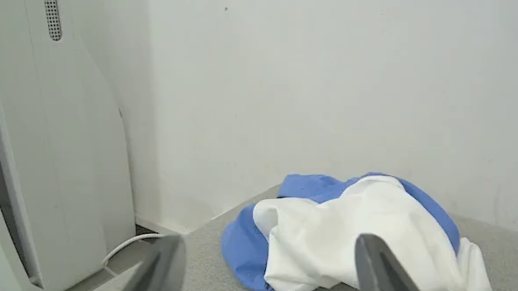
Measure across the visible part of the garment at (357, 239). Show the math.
Actual span ≈ 21.3 cm
Endpoints: (229, 225), (481, 254)
Span in the image = √((481 - 229)² + (254 - 225)²) = 254 px
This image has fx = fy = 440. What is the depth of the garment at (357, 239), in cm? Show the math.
Depth = focal length · actual span / span in the image = 440 · 21.3 / 254 = 36.9 cm
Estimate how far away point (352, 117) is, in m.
0.743
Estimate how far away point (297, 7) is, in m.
0.724
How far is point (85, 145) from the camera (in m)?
0.864
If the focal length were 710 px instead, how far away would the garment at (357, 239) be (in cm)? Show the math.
Depth = focal length · actual span / span in the image = 710 · 21.3 / 254 = 59.5 cm
